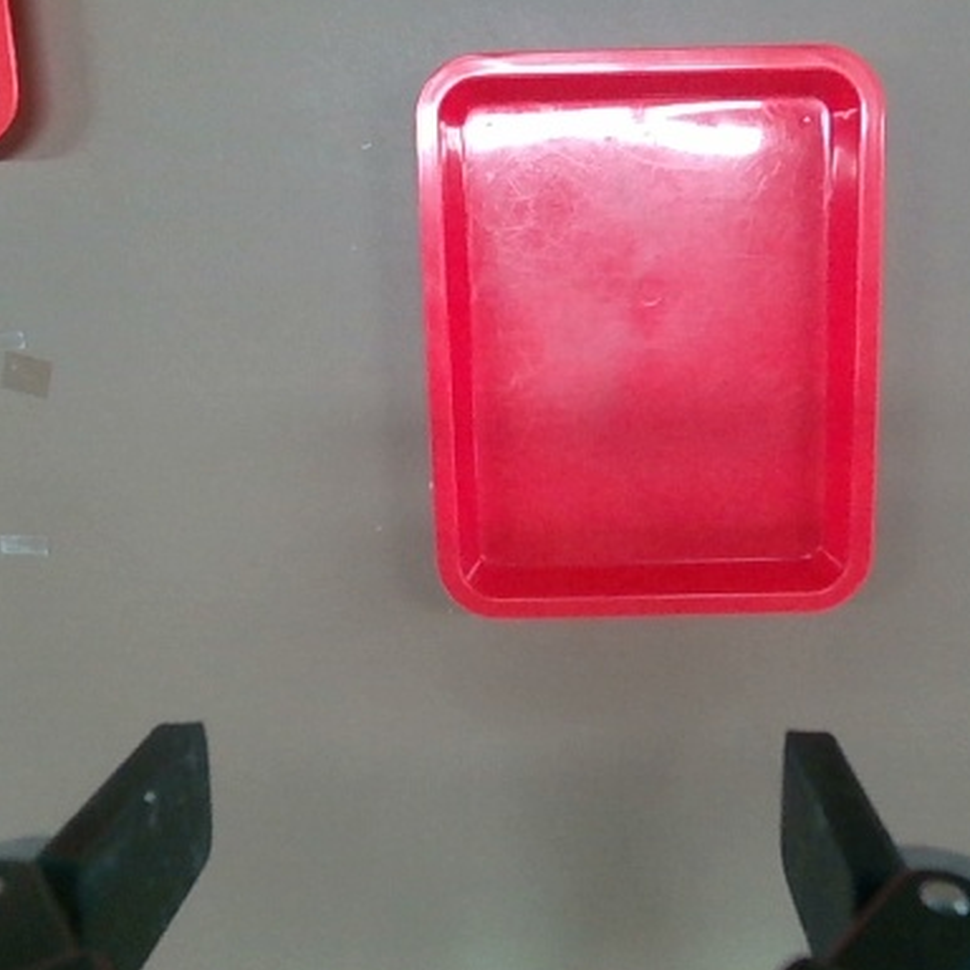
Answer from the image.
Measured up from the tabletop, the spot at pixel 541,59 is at 2.6 cm.
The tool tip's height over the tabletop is 44.4 cm.
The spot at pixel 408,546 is 0.0 cm above the tabletop.
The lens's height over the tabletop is 59.4 cm.
